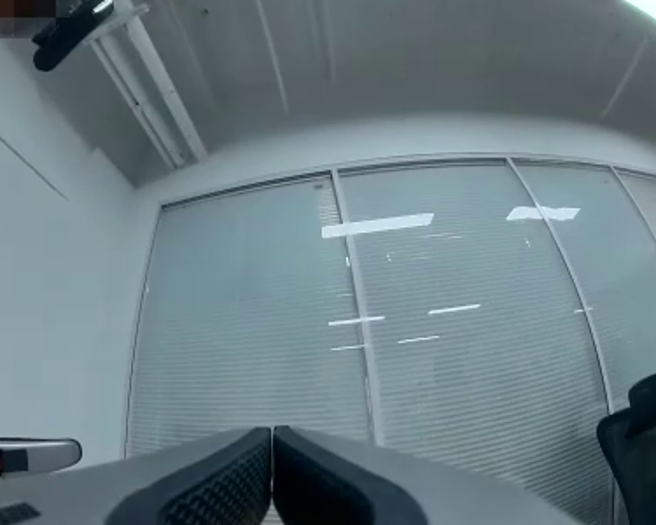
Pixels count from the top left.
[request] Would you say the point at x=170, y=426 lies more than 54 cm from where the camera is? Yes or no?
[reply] Yes.
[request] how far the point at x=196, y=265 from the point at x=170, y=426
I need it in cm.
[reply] 78.2 cm.
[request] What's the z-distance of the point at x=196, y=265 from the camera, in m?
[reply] 1.228 m.
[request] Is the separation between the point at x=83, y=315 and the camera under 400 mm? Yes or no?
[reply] No.
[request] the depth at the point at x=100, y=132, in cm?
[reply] 124.6 cm.
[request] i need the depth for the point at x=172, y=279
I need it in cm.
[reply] 119.2 cm.
